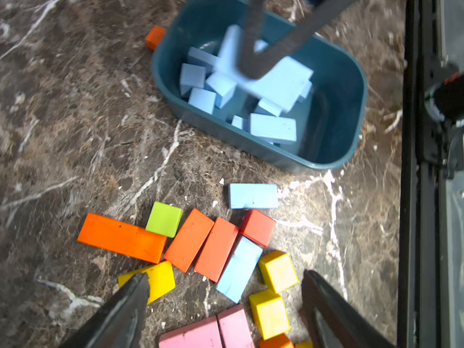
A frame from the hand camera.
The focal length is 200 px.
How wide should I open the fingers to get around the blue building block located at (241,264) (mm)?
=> 30 millimetres
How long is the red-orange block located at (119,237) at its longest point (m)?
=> 0.088 metres
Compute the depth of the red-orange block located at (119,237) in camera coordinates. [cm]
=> 21.0 centimetres
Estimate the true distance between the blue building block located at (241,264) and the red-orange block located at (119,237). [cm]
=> 13.5 centimetres
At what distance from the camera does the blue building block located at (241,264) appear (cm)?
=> 21.8 centimetres
